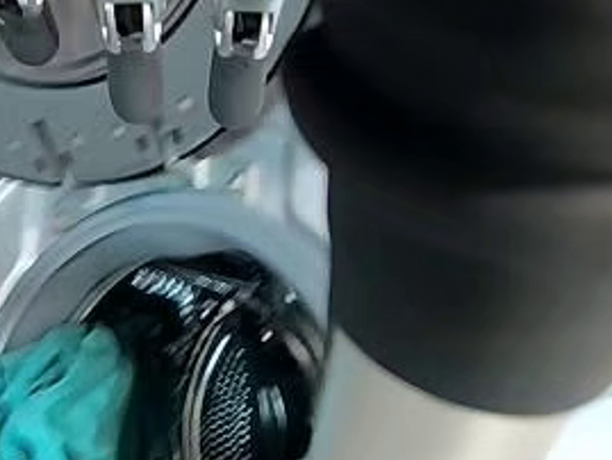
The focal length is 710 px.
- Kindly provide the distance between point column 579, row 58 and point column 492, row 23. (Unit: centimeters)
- 0.7 cm.
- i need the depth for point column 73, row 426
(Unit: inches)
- 19.0 in.
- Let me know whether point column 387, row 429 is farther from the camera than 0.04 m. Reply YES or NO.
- YES.
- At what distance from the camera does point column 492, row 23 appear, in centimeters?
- 6.0 cm.
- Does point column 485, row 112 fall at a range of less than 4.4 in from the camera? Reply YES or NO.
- YES.
